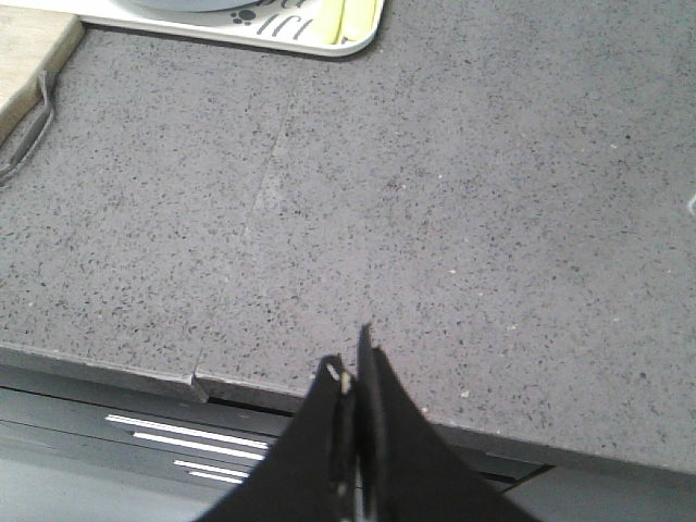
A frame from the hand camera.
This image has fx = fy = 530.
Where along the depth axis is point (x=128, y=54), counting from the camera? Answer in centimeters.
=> That's 40.7 cm.
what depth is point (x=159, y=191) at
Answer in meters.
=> About 0.341 m.
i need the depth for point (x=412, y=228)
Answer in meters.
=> Approximately 0.327 m.
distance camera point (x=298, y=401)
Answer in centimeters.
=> About 28.0 cm from the camera.
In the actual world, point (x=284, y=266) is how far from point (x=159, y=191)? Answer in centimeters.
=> Somewhere around 9.9 cm.
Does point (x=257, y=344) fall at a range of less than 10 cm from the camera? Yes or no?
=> No.
